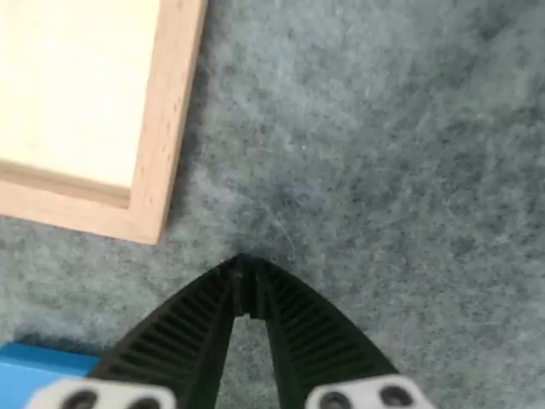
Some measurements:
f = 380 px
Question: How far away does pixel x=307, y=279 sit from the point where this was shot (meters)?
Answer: 0.119 meters.

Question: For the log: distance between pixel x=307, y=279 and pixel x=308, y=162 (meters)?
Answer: 0.037 meters.

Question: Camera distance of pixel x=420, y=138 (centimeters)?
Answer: 10.7 centimeters.

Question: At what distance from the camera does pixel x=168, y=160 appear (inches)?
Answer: 3.9 inches.

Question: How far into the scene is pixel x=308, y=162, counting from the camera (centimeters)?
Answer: 10.8 centimeters.

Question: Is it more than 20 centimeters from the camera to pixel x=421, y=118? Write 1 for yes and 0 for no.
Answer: 0

